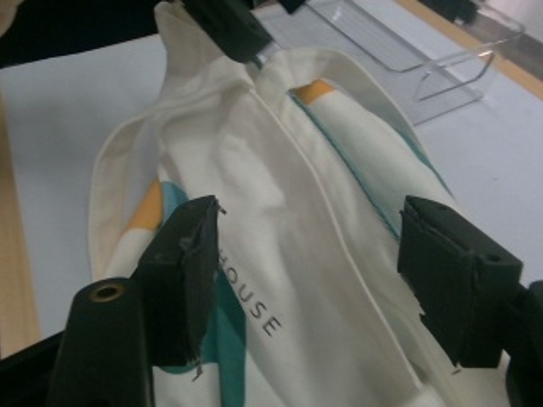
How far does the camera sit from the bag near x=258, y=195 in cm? Roughly 19.0 cm.
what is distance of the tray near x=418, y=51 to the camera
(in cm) Roughly 43.4 cm.
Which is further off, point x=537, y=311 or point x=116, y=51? Point x=116, y=51.
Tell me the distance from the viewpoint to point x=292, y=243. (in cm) Roughly 17.8 cm.
